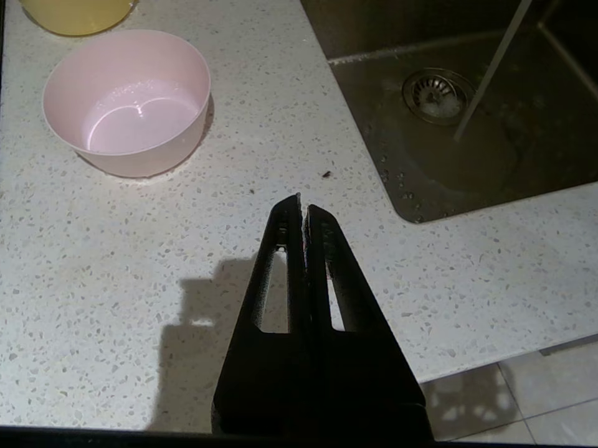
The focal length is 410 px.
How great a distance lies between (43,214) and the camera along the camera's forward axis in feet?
0.924

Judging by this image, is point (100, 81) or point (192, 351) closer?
point (192, 351)

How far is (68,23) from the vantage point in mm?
345

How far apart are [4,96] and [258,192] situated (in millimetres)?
239

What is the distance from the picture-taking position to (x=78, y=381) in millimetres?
235

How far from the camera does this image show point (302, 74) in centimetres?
36.1

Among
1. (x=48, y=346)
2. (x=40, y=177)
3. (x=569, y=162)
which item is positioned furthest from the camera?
(x=569, y=162)

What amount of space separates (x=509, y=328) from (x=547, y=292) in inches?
1.57

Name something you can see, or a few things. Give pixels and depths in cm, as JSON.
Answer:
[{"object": "pink bowl", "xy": [128, 102], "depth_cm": 32.4}]

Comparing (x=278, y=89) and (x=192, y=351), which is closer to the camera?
(x=192, y=351)

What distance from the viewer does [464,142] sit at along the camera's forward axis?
63.1 cm

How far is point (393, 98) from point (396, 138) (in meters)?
0.075

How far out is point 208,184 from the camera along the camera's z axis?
0.987 ft

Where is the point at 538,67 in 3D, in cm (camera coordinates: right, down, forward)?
(38.8, -25.6, 70.2)

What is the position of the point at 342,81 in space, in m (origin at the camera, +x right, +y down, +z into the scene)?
(0.068, -0.228, 0.658)

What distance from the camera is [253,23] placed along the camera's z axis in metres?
0.387

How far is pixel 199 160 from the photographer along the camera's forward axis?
1.015 ft

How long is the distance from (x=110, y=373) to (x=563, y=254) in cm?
31.1
